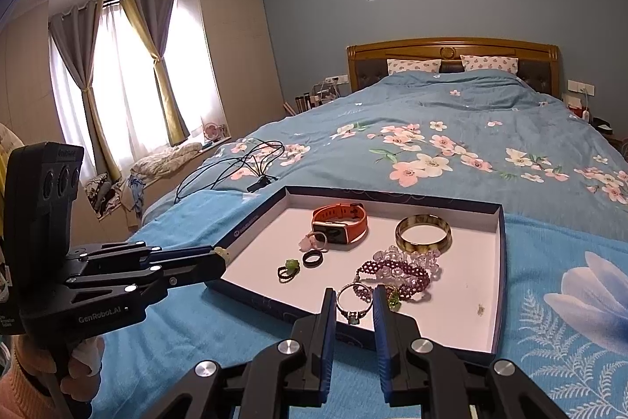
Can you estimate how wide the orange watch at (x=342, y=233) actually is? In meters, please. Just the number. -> 0.063
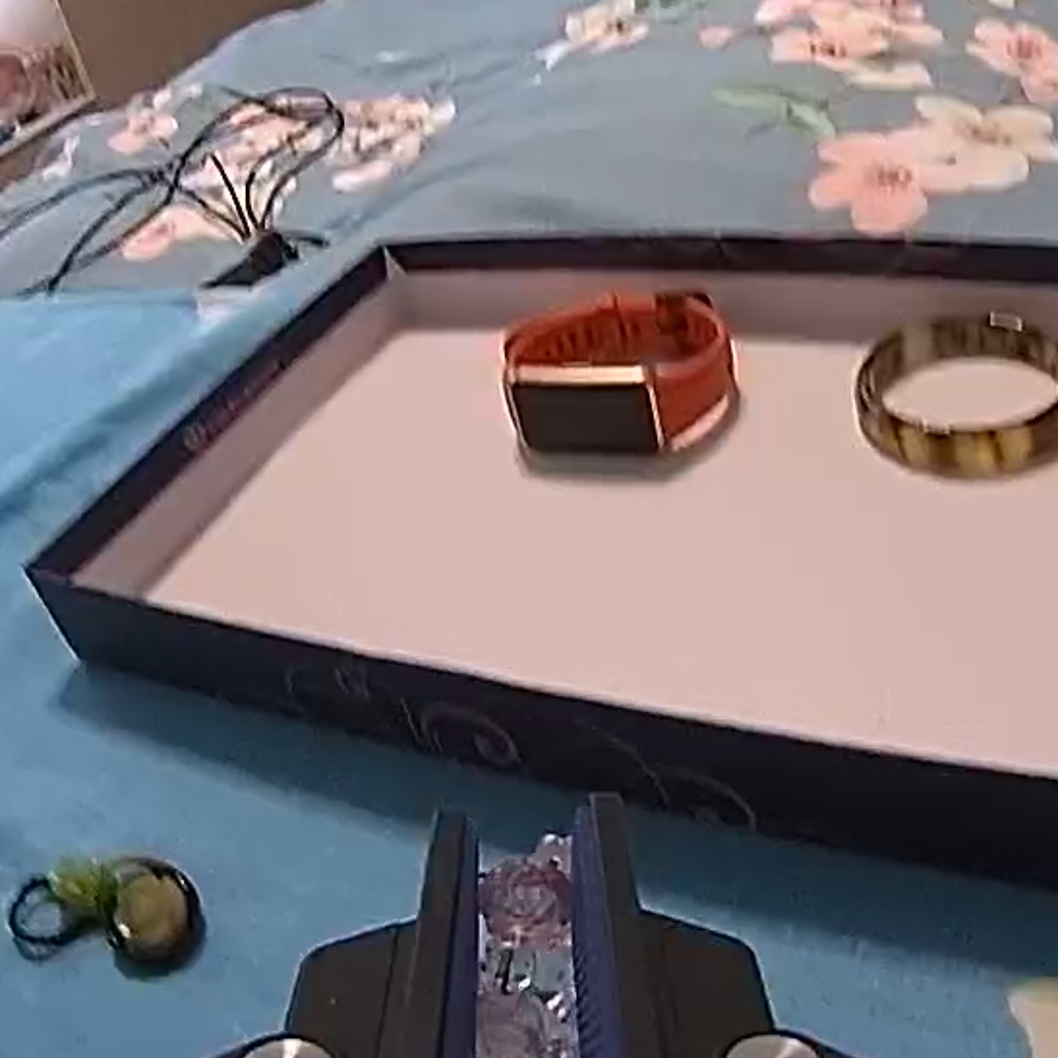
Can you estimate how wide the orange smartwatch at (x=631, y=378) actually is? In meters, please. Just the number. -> 0.063
